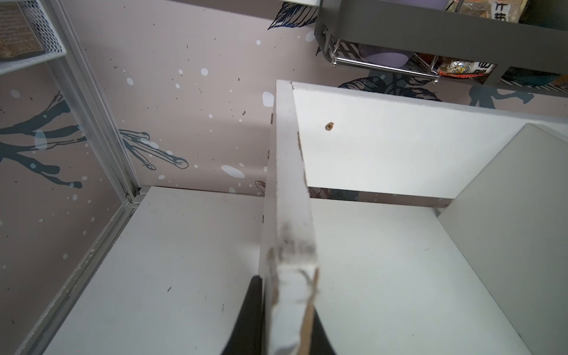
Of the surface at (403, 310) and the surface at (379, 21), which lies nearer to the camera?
surface at (403, 310)
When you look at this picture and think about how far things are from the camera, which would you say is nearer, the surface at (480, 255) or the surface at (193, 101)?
surface at (480, 255)
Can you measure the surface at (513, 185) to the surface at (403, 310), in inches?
5.5
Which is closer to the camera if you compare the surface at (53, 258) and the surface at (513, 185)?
surface at (513, 185)
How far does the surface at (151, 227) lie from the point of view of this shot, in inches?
17.4
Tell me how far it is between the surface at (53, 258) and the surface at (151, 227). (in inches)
6.1
